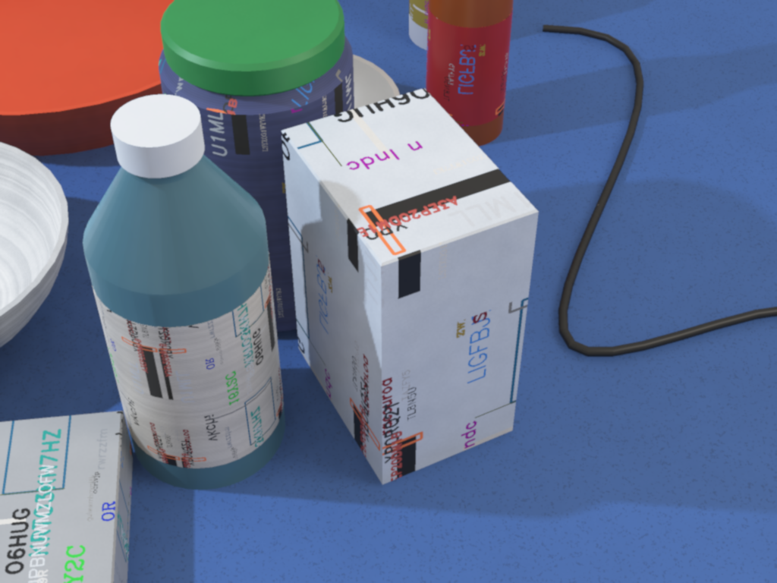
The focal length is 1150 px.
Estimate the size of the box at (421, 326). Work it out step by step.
Actual size ≈ 15.4 cm
Edge pixels: (403, 94), (433, 462)
Apparent size = √((433 - 403)² + (462 - 94)²) = 369 px
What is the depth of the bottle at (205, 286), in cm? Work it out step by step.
Actual size ≈ 6.5 cm
Edge pixels: (99, 311), (270, 271)
Apparent size = √((270 - 99)² + (311 - 271)²) = 176 px
Distance from the camera = focal length · actual size / apparent size = 1150 · 6.5 / 176 = 42.5 cm
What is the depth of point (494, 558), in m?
0.457
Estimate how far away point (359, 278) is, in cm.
42.0
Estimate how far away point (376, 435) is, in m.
0.466
